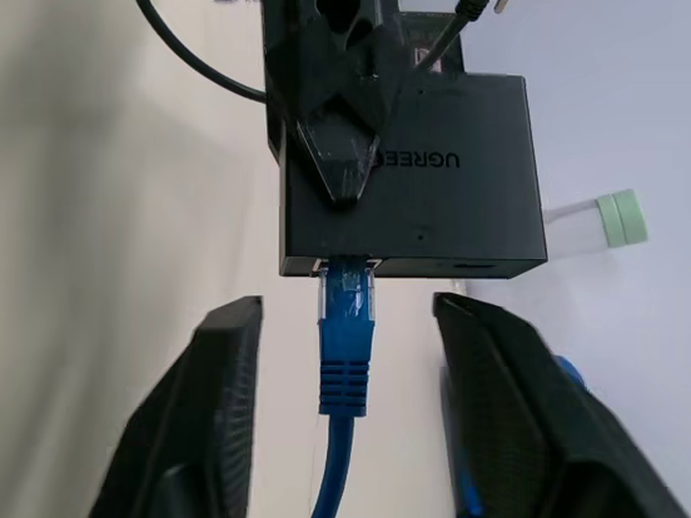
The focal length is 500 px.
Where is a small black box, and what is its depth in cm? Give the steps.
Pixel: (447, 209)
Opposite edges: (413, 75), (413, 277)
Size in pixels = 277 - 75 = 202 px
Actual size ≈ 5.0 cm
Depth = focal length · actual size / size in pixels = 500 · 5.0 / 202 = 12.4 cm
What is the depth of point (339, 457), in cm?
11.8
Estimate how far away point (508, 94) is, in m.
0.128
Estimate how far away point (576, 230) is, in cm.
70.4
